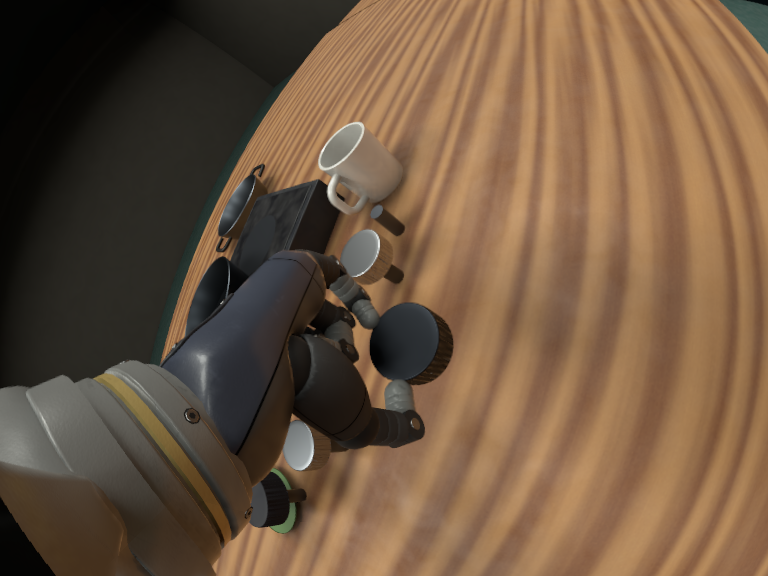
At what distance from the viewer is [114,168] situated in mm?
3836

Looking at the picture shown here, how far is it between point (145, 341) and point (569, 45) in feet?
22.651

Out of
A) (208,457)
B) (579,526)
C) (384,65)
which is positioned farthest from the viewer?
(384,65)

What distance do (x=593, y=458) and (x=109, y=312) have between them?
6718 mm

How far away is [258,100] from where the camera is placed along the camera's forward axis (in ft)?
19.197

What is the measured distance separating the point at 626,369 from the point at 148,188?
6.728 m

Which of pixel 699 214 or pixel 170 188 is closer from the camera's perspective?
pixel 699 214

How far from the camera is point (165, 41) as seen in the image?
148.37 inches

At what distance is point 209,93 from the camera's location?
4939 millimetres

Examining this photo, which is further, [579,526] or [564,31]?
[564,31]

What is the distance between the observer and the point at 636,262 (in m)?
0.189

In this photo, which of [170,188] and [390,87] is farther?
[170,188]

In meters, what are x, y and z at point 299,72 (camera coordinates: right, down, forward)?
(-0.392, -1.000, 1.128)

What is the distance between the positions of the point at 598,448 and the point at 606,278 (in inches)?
5.33

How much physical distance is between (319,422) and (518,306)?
0.675 feet

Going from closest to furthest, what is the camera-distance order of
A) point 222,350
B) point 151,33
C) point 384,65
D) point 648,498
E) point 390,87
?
point 222,350
point 648,498
point 390,87
point 384,65
point 151,33

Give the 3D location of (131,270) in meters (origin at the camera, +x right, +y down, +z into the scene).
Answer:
(-4.860, -0.337, 4.437)

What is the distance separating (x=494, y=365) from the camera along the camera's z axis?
0.798ft

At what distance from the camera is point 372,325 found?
188mm

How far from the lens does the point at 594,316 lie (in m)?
0.202

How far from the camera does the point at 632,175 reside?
0.676 ft

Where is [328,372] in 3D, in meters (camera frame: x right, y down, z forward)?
(-0.018, 0.028, 0.097)

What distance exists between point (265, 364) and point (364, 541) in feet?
0.985
